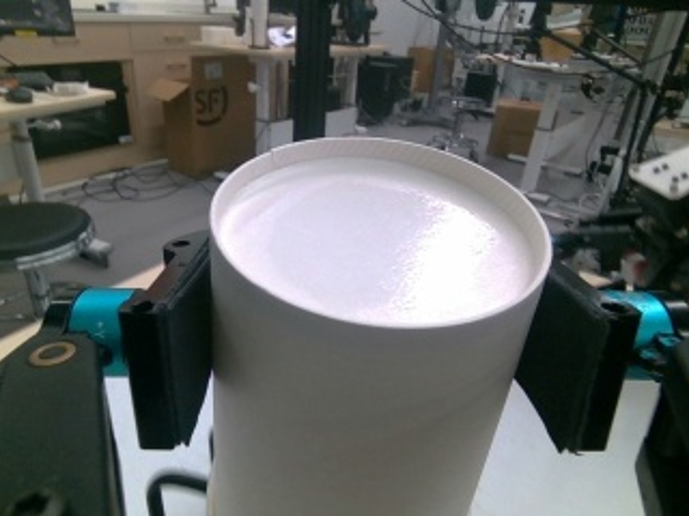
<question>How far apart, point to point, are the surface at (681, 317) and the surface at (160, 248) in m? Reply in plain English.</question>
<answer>About 2.01 meters apart.</answer>
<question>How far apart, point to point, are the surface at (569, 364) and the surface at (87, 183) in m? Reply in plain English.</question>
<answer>About 2.84 meters apart.</answer>
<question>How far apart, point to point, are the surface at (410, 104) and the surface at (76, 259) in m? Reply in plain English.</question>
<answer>About 3.63 meters apart.</answer>
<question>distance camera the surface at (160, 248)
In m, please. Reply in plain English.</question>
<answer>That's 1.91 meters.</answer>
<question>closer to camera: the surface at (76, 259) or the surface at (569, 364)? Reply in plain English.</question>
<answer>The surface at (569, 364), it seems.</answer>
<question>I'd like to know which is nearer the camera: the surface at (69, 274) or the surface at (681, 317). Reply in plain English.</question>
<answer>The nearer one is the surface at (681, 317).</answer>
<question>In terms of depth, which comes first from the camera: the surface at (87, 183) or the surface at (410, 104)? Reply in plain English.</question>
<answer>The nearer one is the surface at (87, 183).</answer>
